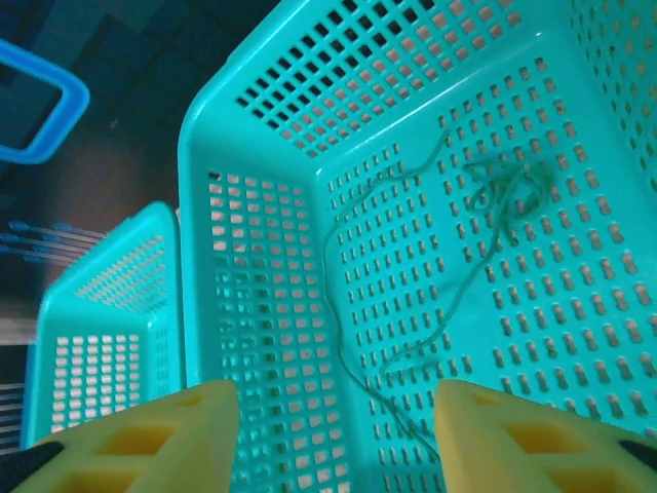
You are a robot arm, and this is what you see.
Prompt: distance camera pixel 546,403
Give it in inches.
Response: 7.8 in.

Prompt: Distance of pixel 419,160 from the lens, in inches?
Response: 10.6 in.

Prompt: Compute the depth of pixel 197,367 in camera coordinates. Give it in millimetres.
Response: 224 mm.

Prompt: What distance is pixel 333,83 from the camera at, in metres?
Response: 0.261 m.

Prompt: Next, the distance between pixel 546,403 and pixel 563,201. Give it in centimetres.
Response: 10.3 cm.

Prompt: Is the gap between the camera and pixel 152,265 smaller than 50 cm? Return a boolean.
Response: True

